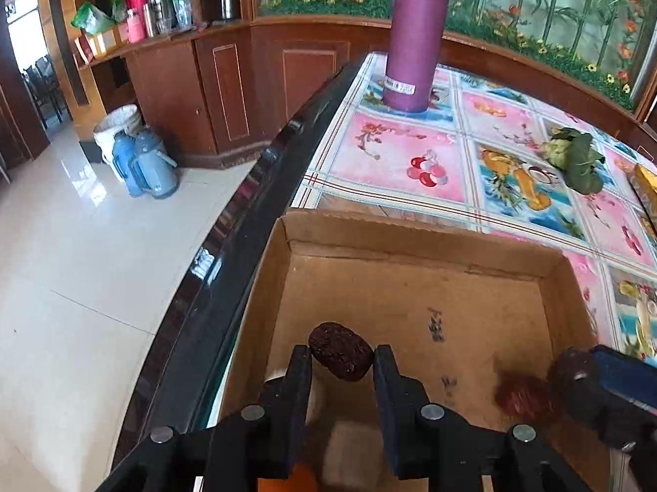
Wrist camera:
Prompt: If this photo were cropped to just its left half, would most of the red bumpy fruit near (522, 394) survive the crop?
Response: No

Prompt: If a depth cutoff kept only the closer of the tall purple bottle near (418, 30) and the red bumpy fruit near (522, 394), would the tall purple bottle near (418, 30) be cut out?
Response: Yes

